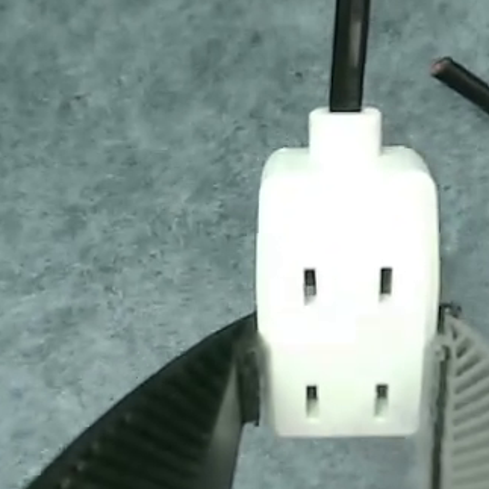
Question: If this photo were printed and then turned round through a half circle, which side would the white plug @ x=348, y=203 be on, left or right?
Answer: Left.

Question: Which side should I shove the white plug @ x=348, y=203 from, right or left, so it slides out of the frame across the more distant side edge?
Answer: Right.

